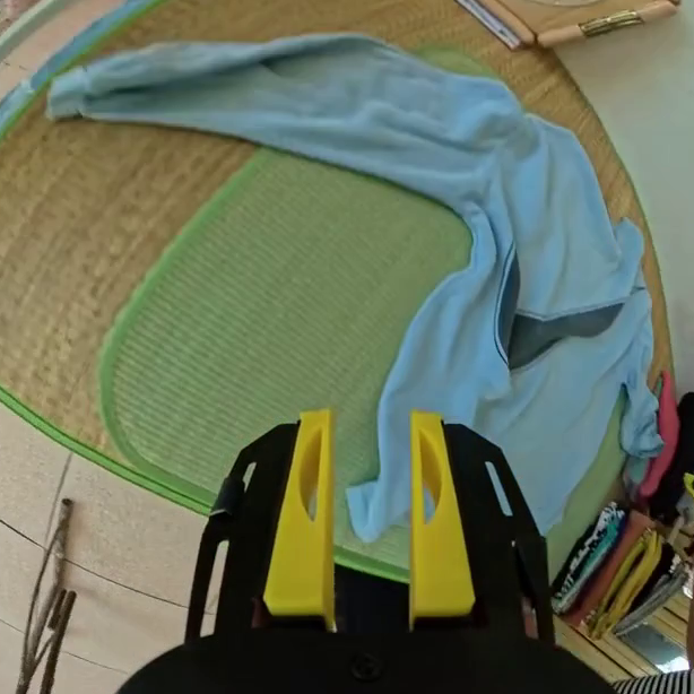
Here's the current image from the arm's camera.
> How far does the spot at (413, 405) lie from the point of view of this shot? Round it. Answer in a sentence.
In this image, the depth of the spot at (413, 405) is roughly 14 in.
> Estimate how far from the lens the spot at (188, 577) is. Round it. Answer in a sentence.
From where the picture was taken, the spot at (188, 577) is about 32 in away.
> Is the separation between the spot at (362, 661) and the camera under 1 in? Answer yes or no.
No.
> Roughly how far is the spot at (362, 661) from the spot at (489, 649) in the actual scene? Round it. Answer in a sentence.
The vector from the spot at (362, 661) to the spot at (489, 649) has a length of 1 in.
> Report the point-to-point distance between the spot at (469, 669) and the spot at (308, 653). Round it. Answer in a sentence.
The spot at (469, 669) and the spot at (308, 653) sit about 1 in from each other.
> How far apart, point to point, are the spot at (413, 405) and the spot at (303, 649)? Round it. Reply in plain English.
Straight-line distance, the spot at (413, 405) to the spot at (303, 649): 13 in.
